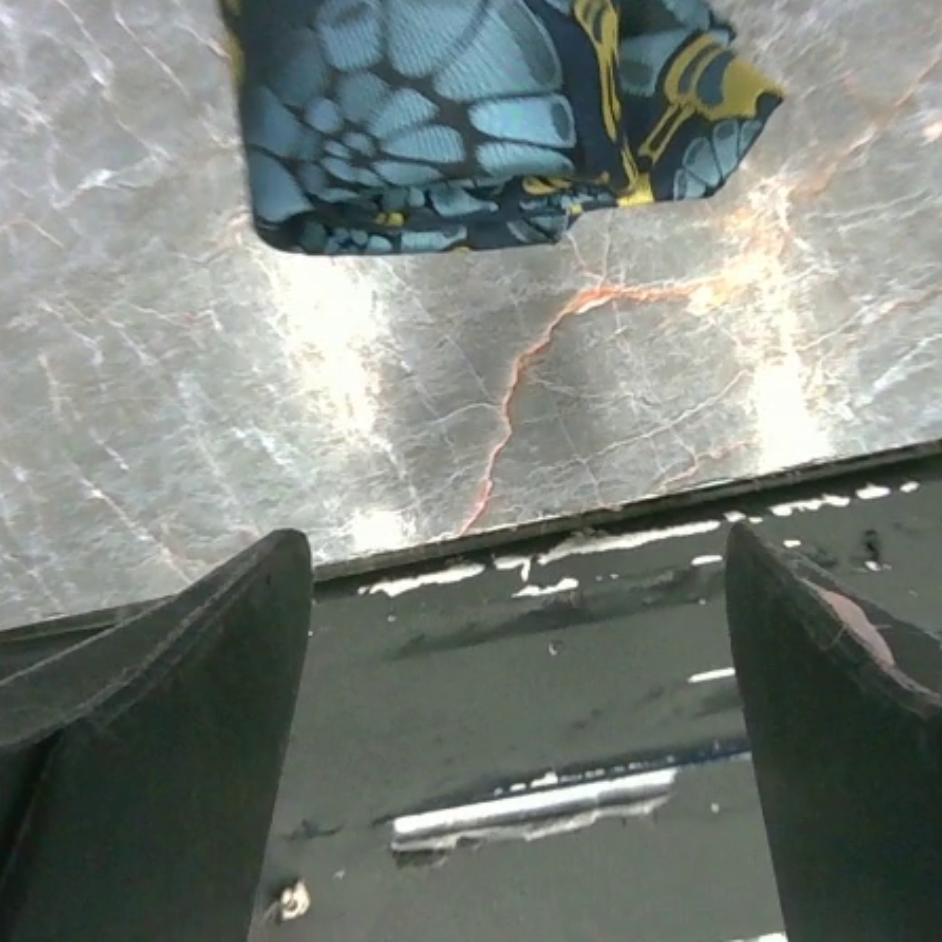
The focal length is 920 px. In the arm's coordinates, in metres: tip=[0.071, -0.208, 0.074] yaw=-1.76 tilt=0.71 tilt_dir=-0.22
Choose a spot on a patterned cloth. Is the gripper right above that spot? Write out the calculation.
Patterned cloth: pixel (495, 85)
Where the gripper would land: (509, 469)
Offset right in the picture: about -0.002 m
Offset up in the picture: about 0.069 m
Picture right, in the arm's axes = (cos(yaw), sin(yaw)) = (cos(-1.76), sin(-1.76)) = (-0.188, -0.982)
Picture up, in the arm's axes = (-sin(yaw), cos(yaw)) = (0.982, -0.188)
Move = offset right * picture right + offset up * picture up = -0.002 * (-0.188, -0.982) + 0.069 * (0.982, -0.188) = (0.068, -0.011) m
Target = tip + move = (0.071, -0.208) + (0.068, -0.011) = (0.139, -0.219) m
Distance to move = sqrt(0.068^2 + (-0.011)^2) = 0.069 m
Lined up (within 0.02 m)? 0.069 >= 0.02, so no
